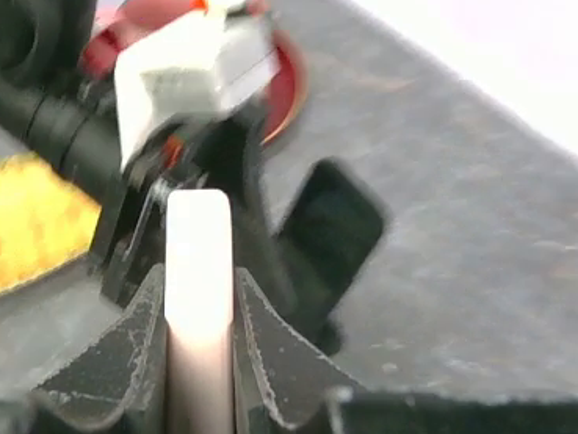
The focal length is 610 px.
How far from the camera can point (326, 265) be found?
0.466 meters

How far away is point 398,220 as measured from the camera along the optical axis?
26.43 inches

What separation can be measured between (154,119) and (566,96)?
629mm

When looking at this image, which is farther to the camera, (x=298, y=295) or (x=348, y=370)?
(x=348, y=370)

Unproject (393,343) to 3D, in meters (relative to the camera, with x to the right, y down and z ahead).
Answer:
(0.095, 0.117, 0.586)

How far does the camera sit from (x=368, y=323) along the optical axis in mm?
596

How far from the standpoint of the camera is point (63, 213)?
2.056ft

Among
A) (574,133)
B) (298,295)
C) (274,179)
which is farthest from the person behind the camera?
(574,133)

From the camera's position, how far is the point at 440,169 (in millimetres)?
719

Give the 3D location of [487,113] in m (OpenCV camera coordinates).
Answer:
(0.241, -0.127, 0.779)

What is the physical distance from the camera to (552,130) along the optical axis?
2.511 ft

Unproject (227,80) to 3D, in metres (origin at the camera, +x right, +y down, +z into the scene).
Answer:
(-0.024, -0.053, 0.234)

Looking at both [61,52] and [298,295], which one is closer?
[61,52]

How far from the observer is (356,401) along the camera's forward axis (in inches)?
1.42

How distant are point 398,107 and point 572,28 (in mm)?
202

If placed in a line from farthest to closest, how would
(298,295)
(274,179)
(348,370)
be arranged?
(274,179)
(348,370)
(298,295)

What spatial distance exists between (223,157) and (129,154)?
59mm

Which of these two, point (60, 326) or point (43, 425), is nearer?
point (43, 425)

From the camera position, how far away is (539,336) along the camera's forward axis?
0.603 m

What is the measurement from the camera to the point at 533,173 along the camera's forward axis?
2.377 feet

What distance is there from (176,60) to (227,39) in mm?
22

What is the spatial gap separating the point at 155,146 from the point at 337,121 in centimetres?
51.2

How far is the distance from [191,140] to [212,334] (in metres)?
0.178
